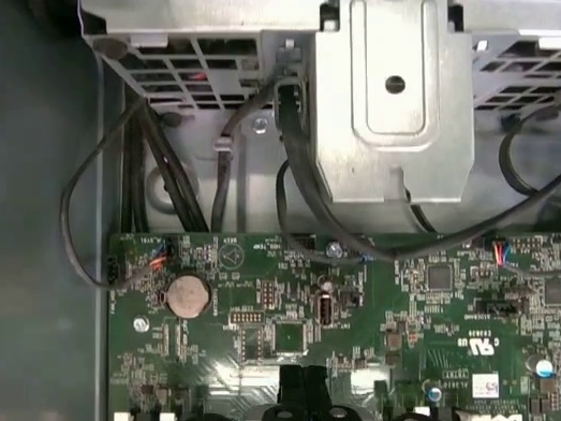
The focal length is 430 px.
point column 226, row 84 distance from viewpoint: 18.1 centimeters
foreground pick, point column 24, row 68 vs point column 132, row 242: point column 24, row 68
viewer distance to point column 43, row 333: 15.4 centimeters
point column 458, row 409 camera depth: 20.2 centimeters
